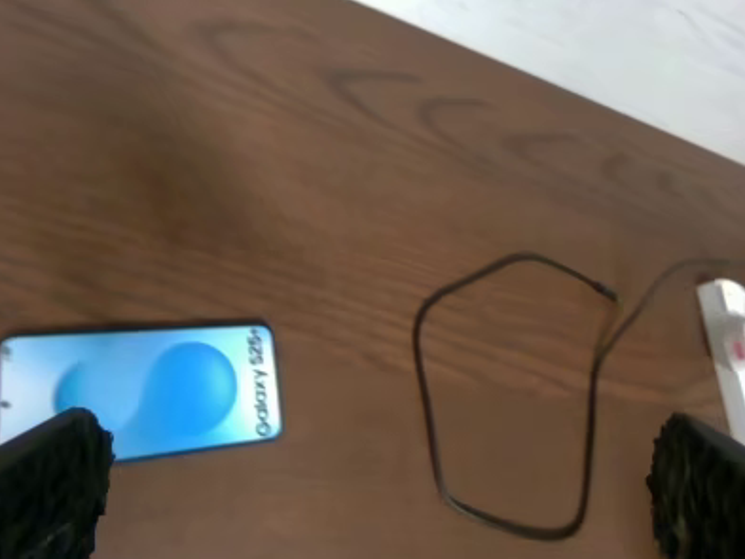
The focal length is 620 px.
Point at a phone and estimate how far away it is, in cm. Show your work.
Position in the image: (177, 385)
Edges: (133, 331), (139, 458)
Size in the image = sqrt((139 - 133)^2 + (458 - 331)^2) = 127 px
Real size ≈ 7.3 cm
Distance = focal length * real size / size in the image = 620 * 7.3 / 127 = 35.6 cm
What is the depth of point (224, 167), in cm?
45.0
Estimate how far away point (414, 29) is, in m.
0.617
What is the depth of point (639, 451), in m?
0.547
